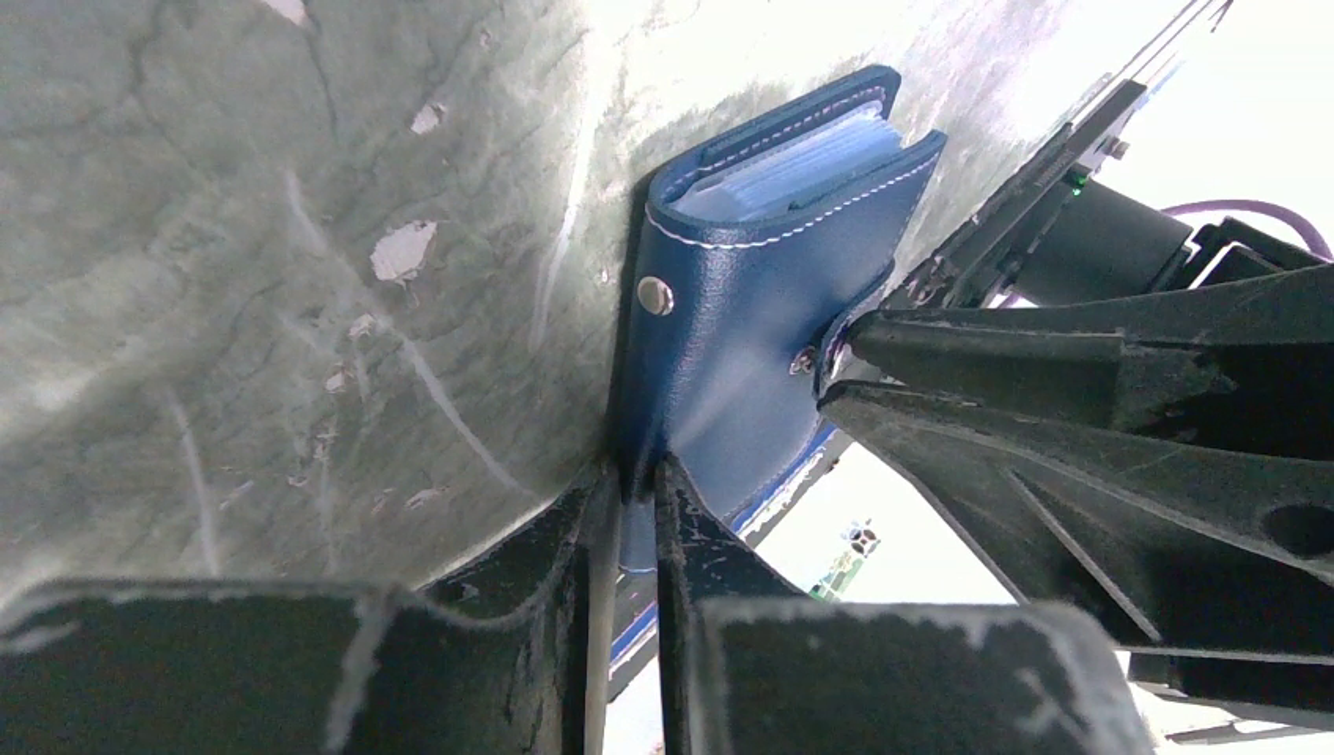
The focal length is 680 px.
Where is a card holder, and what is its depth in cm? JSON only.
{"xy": [781, 208], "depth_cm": 11.3}
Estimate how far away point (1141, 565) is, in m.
0.135
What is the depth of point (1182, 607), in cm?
13.3
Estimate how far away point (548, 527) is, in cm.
9.8
